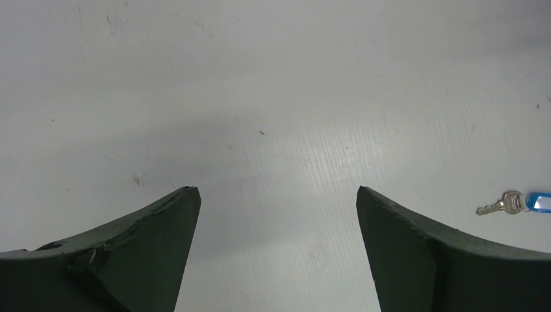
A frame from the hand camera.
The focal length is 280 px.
**Question:** How far are the pincers' tips from the blue-tagged key at <513, 203> in m? Leave out the unit.
**Answer:** 0.288

